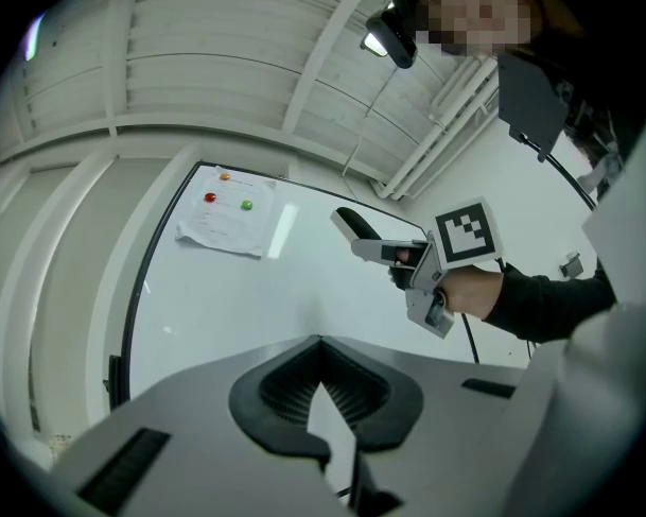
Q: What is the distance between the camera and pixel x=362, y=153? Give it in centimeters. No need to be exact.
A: 160 cm
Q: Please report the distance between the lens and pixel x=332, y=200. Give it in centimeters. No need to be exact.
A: 61 cm
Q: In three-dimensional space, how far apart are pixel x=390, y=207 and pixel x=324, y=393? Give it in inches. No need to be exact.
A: 76 in
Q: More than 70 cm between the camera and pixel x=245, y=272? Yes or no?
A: no
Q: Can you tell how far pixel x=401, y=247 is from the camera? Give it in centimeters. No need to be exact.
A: 20 cm
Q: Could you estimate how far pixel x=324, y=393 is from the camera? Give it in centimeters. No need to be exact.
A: 25 cm
